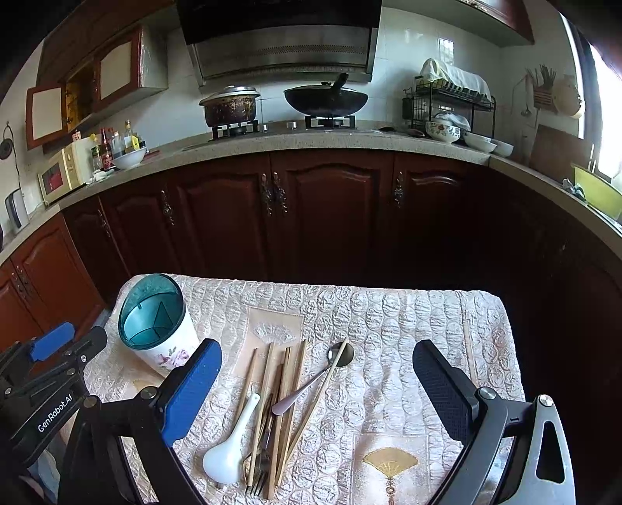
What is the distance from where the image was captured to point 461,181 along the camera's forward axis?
0.708m

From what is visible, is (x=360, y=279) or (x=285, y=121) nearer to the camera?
(x=360, y=279)

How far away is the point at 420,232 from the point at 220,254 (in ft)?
2.570

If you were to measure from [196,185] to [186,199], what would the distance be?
0.073 m

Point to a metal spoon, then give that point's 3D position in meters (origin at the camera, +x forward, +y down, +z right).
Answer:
(311, 385), at (0.328, 0.160, -0.002)

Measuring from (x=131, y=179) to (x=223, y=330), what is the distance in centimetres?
74.1

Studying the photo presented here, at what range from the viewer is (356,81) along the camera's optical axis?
0.912 metres

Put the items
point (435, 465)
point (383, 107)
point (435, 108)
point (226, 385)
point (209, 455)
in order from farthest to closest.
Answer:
point (383, 107)
point (435, 108)
point (226, 385)
point (209, 455)
point (435, 465)

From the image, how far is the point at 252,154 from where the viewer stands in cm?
66.8

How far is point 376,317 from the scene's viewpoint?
15.13 inches

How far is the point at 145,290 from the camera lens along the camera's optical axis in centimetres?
31.9

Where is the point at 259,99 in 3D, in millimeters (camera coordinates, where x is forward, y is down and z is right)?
(968, -918, -280)

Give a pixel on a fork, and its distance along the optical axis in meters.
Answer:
(261, 466), 0.228 meters

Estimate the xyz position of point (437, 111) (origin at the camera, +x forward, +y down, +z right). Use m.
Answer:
(0.834, -0.792, 0.595)

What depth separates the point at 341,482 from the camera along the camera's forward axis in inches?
8.22

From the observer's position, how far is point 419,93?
84.9 centimetres

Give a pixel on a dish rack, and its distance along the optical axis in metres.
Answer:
(447,104), 0.903 metres

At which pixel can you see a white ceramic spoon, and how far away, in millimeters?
(229, 451), 242 millimeters

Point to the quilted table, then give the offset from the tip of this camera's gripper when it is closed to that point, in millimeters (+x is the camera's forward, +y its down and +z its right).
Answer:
[389,319], offset (252, 34, 125)

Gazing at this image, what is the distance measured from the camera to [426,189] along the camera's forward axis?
0.737 metres

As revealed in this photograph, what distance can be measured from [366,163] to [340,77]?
11.61 inches

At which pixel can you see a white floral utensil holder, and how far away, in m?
(163,346), 0.263 m

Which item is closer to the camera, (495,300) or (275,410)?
(275,410)
